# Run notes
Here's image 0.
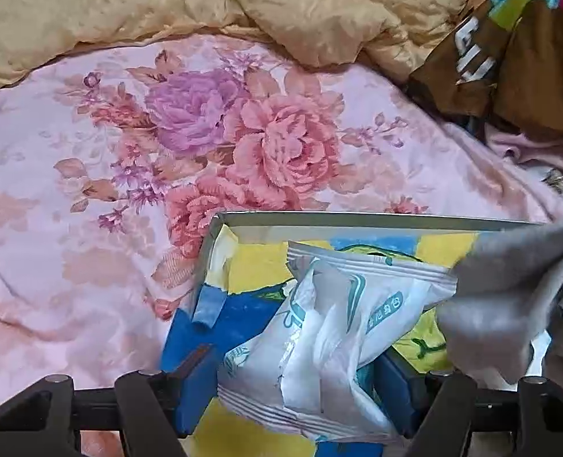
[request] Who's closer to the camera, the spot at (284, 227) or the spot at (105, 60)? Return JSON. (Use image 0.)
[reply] {"estimate": "spot at (284, 227)"}
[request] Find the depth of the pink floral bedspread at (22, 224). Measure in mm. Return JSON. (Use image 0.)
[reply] {"estimate_mm": 336}
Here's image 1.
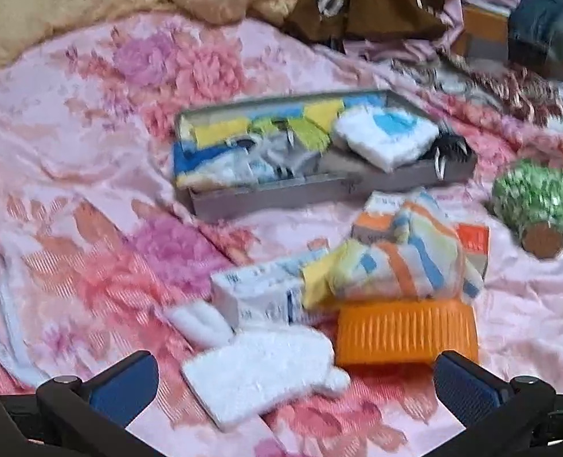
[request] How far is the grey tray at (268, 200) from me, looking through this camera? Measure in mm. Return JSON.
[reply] {"estimate_mm": 444}
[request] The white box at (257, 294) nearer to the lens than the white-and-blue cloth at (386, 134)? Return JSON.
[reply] {"estimate": true}
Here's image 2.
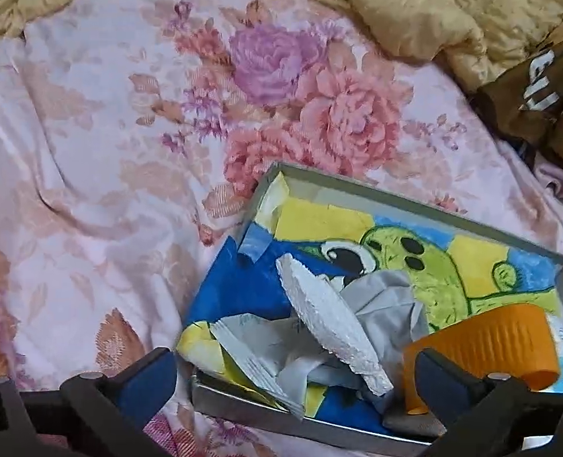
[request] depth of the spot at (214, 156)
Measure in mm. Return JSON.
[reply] {"estimate_mm": 410}
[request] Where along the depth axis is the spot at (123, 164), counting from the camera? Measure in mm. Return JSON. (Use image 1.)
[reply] {"estimate_mm": 466}
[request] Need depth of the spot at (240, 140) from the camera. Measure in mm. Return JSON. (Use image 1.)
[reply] {"estimate_mm": 590}
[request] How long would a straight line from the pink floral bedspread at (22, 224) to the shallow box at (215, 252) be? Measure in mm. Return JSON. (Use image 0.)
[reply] {"estimate_mm": 181}
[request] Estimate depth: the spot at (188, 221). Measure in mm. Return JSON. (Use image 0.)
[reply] {"estimate_mm": 410}
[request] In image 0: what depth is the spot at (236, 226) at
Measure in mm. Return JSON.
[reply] {"estimate_mm": 397}
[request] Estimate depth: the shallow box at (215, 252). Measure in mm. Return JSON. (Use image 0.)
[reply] {"estimate_mm": 364}
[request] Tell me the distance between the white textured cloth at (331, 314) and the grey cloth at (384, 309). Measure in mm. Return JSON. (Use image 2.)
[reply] {"estimate_mm": 92}
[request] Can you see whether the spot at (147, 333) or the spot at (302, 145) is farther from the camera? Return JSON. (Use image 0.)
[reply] {"estimate": "spot at (302, 145)"}
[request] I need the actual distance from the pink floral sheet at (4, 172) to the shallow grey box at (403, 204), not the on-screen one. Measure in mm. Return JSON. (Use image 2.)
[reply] {"estimate_mm": 356}
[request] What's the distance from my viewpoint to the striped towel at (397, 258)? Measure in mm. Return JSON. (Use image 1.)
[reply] {"estimate_mm": 288}
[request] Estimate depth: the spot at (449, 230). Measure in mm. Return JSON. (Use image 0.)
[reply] {"estimate_mm": 410}
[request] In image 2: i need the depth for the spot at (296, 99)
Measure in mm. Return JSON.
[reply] {"estimate_mm": 482}
